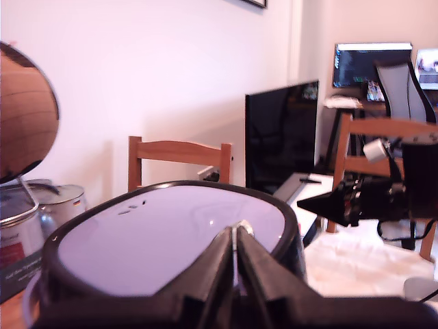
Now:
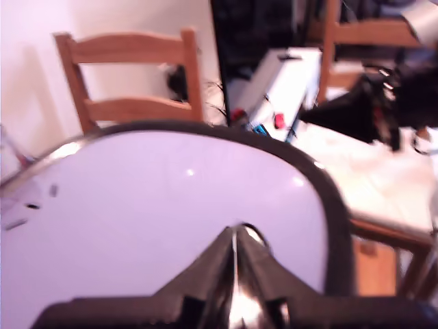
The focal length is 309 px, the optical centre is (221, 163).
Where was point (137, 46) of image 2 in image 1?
[187, 151]
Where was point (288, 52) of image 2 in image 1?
[309, 176]
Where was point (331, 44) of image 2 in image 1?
[340, 171]
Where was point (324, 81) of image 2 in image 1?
hidden
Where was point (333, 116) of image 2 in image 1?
[320, 206]
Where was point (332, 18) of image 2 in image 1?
[342, 151]
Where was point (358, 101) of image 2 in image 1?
[335, 196]
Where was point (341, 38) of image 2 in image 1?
[348, 167]
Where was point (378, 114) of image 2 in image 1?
[347, 204]
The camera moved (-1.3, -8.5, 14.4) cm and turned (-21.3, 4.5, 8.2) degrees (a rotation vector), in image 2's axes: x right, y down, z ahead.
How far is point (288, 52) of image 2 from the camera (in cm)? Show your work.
Same point in image 1: (309, 176)
Lens distortion: small
Without the rotation = (309, 176) rotated by (21.3, -4.5, -8.2) degrees = (280, 47)
Disparity in x = 280 - 288 = -8 px, too small to triangulate
Depth ≈ 182.0 cm
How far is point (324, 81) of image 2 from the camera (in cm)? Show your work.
Same point in image 1: hidden, so can't triangulate
Depth ≈ 99.7 cm
